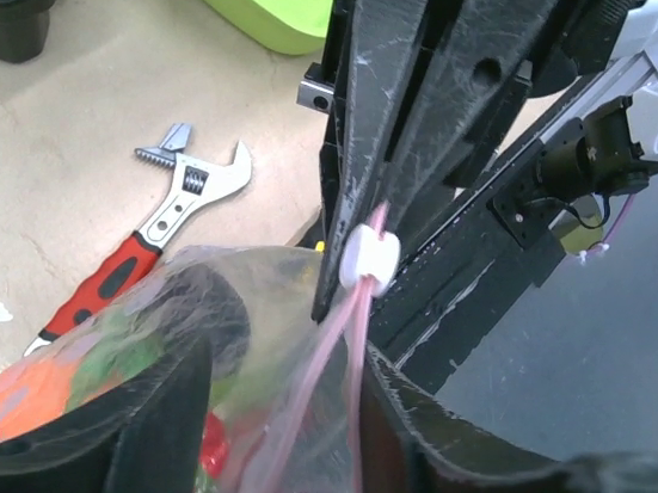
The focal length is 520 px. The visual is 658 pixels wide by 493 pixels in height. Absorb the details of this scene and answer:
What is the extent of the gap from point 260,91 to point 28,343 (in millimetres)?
301

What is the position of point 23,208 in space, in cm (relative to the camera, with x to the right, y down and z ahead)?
(-23.9, -3.0, 39.0)

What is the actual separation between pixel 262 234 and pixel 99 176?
5.76 inches

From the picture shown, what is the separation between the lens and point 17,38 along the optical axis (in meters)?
0.37

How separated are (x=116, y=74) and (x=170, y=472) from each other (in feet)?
1.39

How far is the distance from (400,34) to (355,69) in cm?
1.5

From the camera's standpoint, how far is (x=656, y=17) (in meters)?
0.25

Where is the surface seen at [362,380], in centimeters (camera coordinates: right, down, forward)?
(0.7, 3.0, 11.5)

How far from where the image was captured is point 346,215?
0.14 meters

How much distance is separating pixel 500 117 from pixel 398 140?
0.04 meters

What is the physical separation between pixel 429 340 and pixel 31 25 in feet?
1.42

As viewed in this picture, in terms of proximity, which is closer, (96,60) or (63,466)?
(63,466)

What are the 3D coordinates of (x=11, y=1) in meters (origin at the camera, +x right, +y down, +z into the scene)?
(-0.199, -0.153, 0.314)

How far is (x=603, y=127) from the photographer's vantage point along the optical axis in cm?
51.3

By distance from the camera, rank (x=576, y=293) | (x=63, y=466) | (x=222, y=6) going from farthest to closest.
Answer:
1. (x=576, y=293)
2. (x=222, y=6)
3. (x=63, y=466)

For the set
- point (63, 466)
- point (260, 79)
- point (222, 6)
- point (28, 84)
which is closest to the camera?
point (63, 466)

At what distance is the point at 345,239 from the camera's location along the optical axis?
0.14 metres

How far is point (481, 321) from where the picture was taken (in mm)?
547

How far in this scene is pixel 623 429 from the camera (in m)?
0.60

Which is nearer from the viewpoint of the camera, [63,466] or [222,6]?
[63,466]

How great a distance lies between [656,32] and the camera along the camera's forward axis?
26.6cm

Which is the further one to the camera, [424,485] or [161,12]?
[161,12]

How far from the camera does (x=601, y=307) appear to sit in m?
0.62
